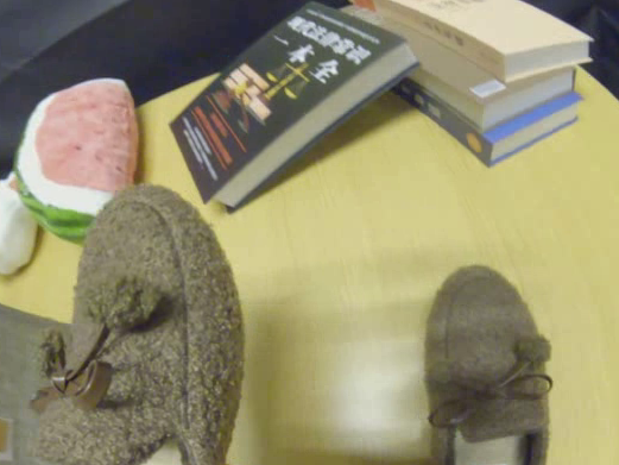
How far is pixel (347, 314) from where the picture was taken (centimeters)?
Approx. 31.1 centimeters.

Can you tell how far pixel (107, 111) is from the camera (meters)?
Approx. 0.439 meters.

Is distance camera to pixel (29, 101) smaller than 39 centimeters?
No.

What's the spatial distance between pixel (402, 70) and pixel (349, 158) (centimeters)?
Approx. 12.7 centimeters.

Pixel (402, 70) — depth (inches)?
Approx. 12.8 inches.

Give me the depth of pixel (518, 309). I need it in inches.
Approx. 8.7 inches.

